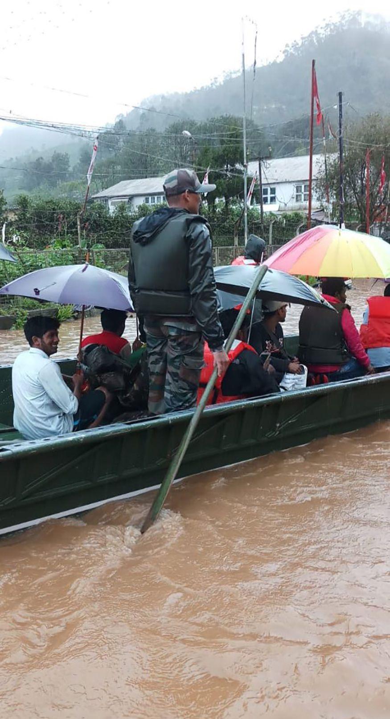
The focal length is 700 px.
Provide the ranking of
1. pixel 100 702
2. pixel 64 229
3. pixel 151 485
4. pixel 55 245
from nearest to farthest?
pixel 100 702
pixel 151 485
pixel 55 245
pixel 64 229

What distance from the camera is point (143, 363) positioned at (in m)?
5.32

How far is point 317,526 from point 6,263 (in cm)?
1479

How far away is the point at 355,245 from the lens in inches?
240

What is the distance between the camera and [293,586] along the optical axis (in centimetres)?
412

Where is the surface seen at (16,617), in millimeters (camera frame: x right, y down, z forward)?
(-955, 1382, 3758)

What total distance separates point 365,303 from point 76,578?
18.4 m

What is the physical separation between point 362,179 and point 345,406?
42441mm

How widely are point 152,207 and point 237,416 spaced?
3773 cm

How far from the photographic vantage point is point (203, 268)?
15.0 ft

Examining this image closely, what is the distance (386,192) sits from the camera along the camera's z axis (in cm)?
4534

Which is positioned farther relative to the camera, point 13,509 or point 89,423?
point 89,423

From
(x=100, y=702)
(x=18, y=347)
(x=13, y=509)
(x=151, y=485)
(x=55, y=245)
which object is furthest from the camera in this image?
(x=55, y=245)

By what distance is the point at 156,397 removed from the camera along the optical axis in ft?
16.9

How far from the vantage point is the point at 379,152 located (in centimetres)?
4609

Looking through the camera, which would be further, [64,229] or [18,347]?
[64,229]

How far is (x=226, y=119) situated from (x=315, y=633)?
71.1 meters

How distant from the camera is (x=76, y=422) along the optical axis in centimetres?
537

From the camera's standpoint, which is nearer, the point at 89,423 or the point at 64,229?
the point at 89,423

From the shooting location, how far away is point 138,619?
3770 millimetres

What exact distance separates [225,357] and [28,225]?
28747 mm

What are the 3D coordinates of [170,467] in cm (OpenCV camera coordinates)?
(-17, 72, 469)

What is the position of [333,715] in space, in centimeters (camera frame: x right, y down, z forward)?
(61, 156, 308)
